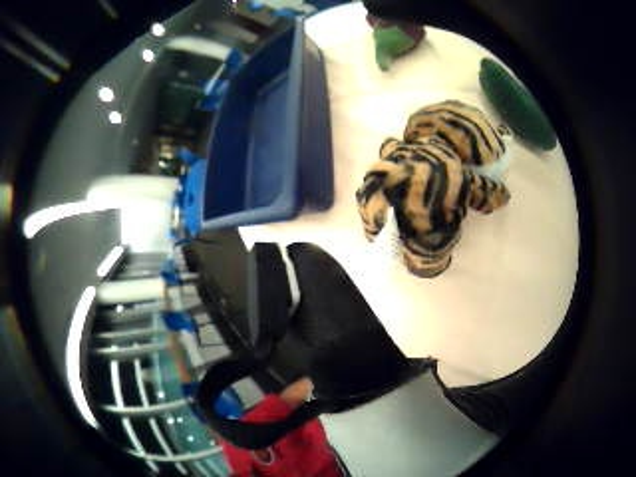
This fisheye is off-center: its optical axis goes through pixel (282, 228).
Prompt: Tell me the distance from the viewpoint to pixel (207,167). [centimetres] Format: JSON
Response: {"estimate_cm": 26.6}

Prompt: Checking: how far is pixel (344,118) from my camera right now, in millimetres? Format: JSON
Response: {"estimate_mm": 168}

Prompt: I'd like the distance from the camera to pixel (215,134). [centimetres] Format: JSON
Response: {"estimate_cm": 27.0}

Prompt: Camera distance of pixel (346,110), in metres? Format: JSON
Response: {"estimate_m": 0.165}

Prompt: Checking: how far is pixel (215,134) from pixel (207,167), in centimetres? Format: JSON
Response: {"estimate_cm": 7.8}

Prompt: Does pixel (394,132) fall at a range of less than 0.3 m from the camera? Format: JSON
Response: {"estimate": true}

